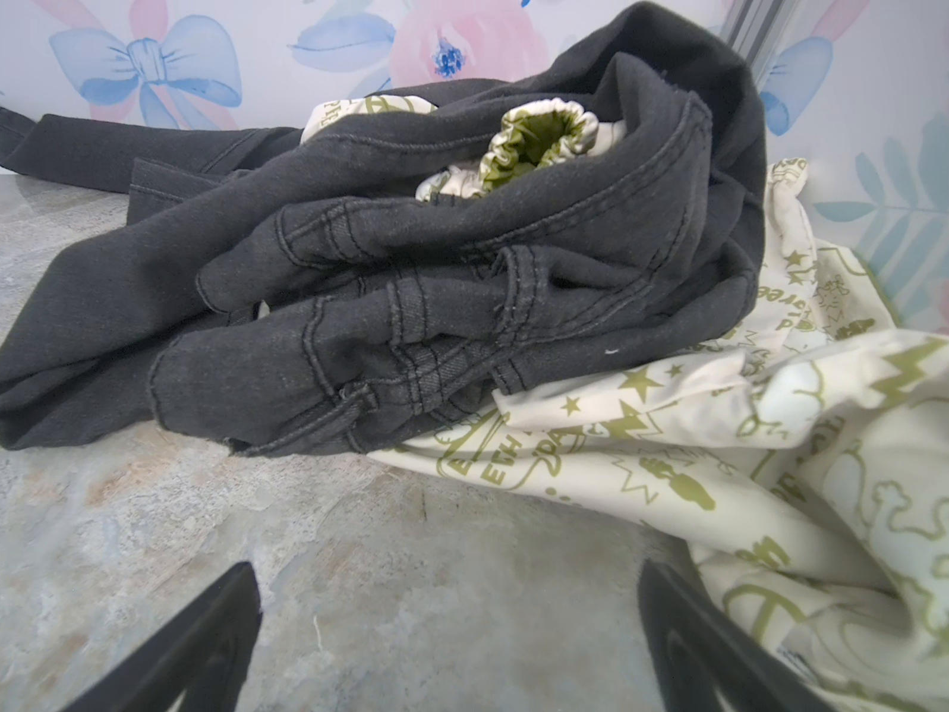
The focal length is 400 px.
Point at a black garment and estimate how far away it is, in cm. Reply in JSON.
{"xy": [577, 273], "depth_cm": 14.3}
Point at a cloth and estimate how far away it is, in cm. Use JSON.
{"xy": [831, 444], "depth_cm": 12.9}
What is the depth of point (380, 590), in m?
0.162
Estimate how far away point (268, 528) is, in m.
0.175
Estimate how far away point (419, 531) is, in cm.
17.7
